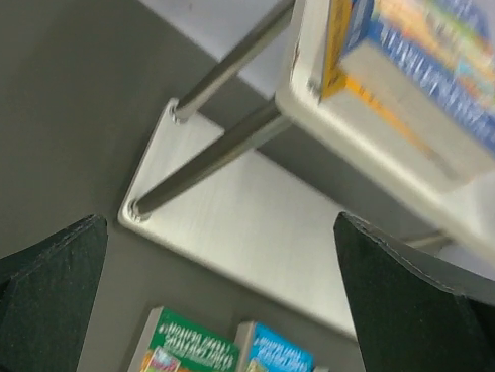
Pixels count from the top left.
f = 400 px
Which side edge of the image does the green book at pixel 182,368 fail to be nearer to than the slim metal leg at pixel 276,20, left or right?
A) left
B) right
B
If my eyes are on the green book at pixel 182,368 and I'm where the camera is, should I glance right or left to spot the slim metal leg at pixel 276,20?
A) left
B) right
B
